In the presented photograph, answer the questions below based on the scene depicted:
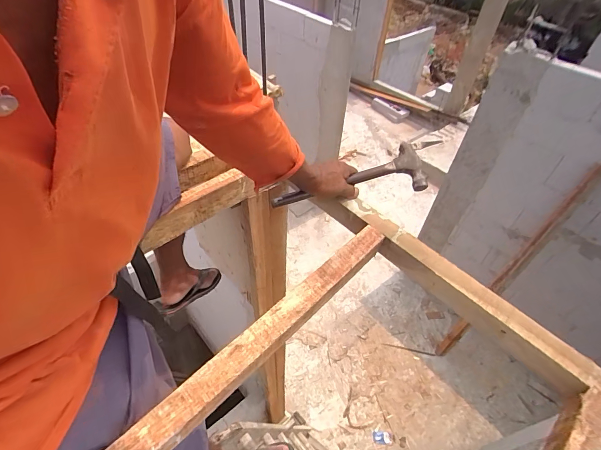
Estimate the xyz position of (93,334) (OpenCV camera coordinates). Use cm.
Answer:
(-22.3, 11.8, 35.9)

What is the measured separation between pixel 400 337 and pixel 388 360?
0.715 feet

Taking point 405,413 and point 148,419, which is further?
point 405,413

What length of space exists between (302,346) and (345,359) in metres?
0.325

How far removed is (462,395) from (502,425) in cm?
30.1

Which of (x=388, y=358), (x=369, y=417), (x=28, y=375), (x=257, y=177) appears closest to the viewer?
(x=28, y=375)

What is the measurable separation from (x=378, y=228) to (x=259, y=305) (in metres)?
0.558

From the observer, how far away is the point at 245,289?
1.064m

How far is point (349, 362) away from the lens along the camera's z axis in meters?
2.409

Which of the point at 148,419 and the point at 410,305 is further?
the point at 410,305

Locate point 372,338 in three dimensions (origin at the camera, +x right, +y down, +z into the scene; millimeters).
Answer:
(538, 849, 2500)

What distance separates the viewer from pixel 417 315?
2622 mm

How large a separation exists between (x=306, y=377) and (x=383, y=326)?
0.691 m

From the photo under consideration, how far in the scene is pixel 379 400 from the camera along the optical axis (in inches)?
88.47

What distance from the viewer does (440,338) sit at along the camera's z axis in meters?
2.482

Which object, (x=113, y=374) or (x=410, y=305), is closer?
(x=113, y=374)

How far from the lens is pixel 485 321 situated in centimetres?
49.4

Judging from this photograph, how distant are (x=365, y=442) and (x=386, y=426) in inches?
6.63

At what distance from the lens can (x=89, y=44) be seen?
0.153 meters

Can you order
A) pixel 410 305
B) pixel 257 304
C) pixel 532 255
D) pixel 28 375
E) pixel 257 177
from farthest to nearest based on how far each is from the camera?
pixel 410 305 → pixel 532 255 → pixel 257 304 → pixel 257 177 → pixel 28 375

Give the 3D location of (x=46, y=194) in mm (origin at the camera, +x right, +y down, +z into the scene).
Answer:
(-133, -16, 175)

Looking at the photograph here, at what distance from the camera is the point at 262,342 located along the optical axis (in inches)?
16.95

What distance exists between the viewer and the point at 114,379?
383 millimetres
